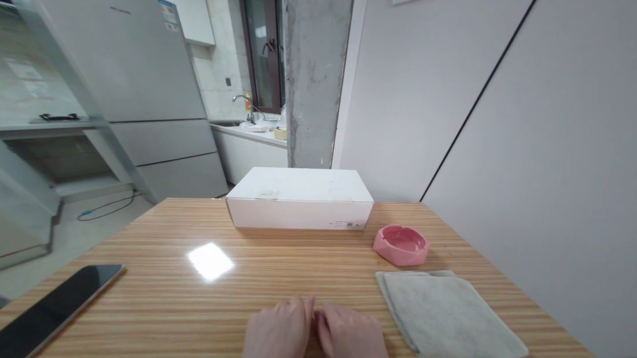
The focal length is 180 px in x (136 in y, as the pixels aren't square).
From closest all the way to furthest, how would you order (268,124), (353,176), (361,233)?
(361,233) < (353,176) < (268,124)

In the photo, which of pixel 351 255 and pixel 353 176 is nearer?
pixel 351 255

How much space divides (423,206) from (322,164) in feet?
1.409

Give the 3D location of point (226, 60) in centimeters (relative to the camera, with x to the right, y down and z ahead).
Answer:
(-93.6, -159.7, 183.4)

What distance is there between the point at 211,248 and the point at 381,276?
369 millimetres

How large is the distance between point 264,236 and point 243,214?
0.090m

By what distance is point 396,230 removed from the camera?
1.421ft

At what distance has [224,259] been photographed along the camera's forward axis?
0.372 metres

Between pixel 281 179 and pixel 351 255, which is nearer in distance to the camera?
pixel 351 255

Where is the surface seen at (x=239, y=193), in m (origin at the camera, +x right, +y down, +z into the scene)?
(-0.192, 0.046, 0.433)

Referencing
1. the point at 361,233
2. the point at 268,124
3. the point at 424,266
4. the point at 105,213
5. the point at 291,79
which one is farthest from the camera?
the point at 105,213

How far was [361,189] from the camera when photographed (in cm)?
47.3

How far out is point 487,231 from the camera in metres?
0.596

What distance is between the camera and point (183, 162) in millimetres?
1364

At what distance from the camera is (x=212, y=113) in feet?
7.744

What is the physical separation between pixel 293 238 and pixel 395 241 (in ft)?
0.803

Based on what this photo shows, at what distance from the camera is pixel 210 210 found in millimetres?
523

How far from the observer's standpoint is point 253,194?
0.433m

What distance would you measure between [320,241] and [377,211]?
238mm

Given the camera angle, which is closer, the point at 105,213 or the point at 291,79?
the point at 291,79

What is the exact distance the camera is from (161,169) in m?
1.287

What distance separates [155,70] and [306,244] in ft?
4.856

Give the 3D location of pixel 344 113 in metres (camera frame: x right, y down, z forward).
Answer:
(0.096, -0.328, 0.686)
